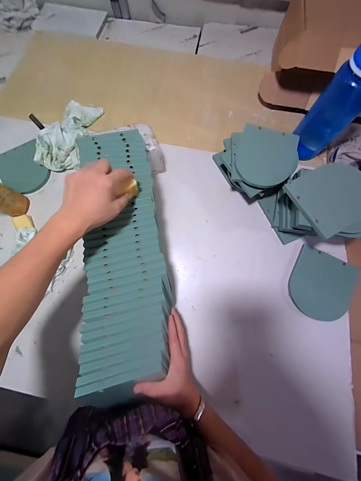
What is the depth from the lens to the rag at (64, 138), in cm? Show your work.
Edge pixels: (79, 103), (48, 169)
True span across the line of sight ≈ 23.4 cm
Span in the image = √((79 − 48)² + (169 − 103)²) = 73 px
Focal length ≈ 170 px
Depth = focal length × true span / span in the image = 170 × 23.4 / 73 = 54.5 cm
